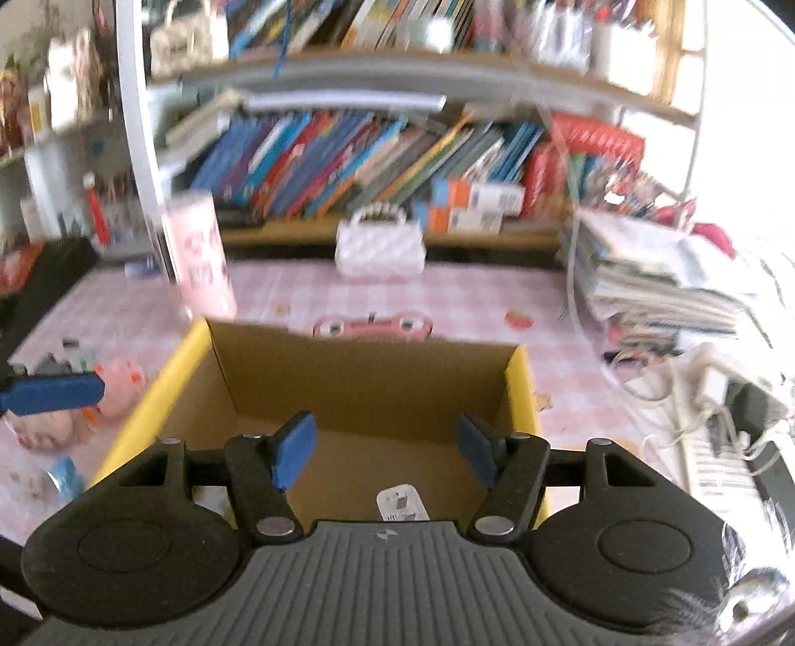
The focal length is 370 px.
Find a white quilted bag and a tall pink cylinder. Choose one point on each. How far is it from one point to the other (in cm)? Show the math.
White quilted bag: pixel (371, 250), depth ≈ 50.1 cm
Tall pink cylinder: pixel (192, 232), depth ≈ 35.2 cm
Gap across the image ≈ 18.9 cm
Depth gap = 50.1 - 35.2 = 14.9 cm
Straight-line distance = √(gap across the image² + depth gap²) = √(18.9² + 14.9²) = 24.1 cm
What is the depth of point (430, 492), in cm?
28.0
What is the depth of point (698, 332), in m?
0.381
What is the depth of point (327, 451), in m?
0.310
